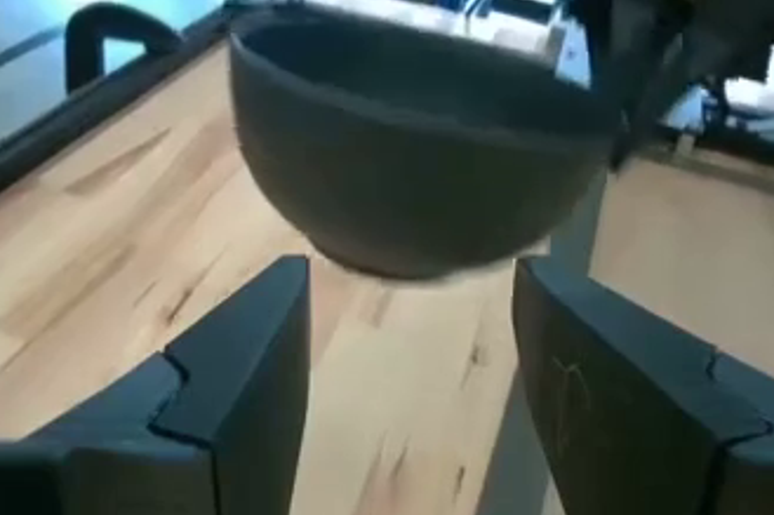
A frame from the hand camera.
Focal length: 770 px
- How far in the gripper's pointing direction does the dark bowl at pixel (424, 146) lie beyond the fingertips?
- 8.2 cm.
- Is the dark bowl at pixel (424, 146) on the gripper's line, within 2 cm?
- Yes.
